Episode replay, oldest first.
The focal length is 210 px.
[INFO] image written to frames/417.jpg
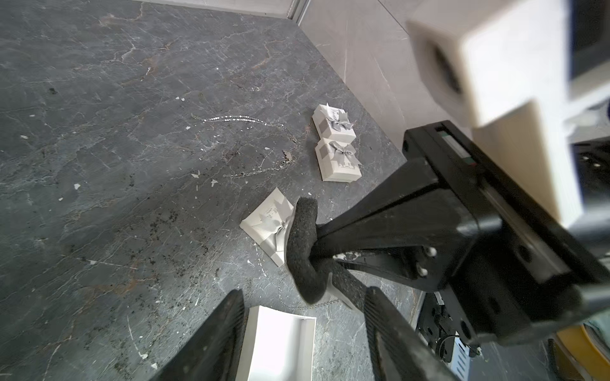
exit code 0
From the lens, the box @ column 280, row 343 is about 25 centimeters away.
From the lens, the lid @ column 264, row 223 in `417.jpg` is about 28 centimeters away.
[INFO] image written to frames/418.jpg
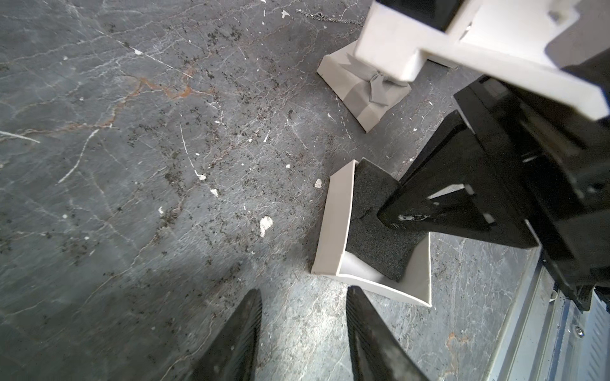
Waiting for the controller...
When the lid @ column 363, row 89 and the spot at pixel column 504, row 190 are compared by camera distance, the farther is the lid @ column 363, row 89.
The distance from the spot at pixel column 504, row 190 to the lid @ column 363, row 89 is 13 centimeters.
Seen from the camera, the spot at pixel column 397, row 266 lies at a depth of 16 centimeters.
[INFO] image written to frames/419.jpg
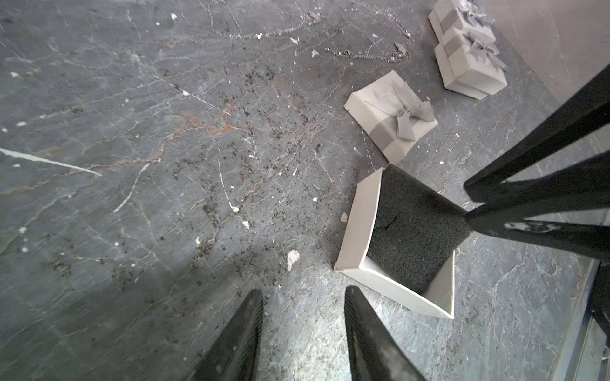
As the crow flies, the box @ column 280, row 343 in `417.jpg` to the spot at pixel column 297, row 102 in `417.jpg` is 42 centimeters.
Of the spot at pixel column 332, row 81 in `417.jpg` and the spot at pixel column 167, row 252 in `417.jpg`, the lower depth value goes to the spot at pixel column 167, row 252 in `417.jpg`.
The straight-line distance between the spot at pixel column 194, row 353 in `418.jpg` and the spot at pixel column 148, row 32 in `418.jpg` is 20 centimeters.
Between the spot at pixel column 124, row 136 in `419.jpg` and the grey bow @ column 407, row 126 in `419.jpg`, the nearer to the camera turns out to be the spot at pixel column 124, row 136 in `419.jpg`.
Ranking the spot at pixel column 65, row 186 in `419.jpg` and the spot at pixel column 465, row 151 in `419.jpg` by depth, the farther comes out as the spot at pixel column 465, row 151 in `419.jpg`.
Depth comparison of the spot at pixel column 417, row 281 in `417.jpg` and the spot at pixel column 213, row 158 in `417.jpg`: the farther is the spot at pixel column 213, row 158 in `417.jpg`.
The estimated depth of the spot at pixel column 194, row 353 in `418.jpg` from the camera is 11 centimeters.
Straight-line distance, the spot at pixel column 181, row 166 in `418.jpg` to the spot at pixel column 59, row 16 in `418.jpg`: 12 centimeters.
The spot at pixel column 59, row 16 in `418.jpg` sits 13 centimeters from the camera.
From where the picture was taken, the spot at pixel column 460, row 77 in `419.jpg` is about 28 centimeters away.
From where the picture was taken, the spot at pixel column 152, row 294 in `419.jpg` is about 12 centimeters away.
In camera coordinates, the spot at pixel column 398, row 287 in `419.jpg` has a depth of 13 centimeters.
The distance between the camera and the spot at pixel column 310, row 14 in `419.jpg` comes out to 25 centimeters.
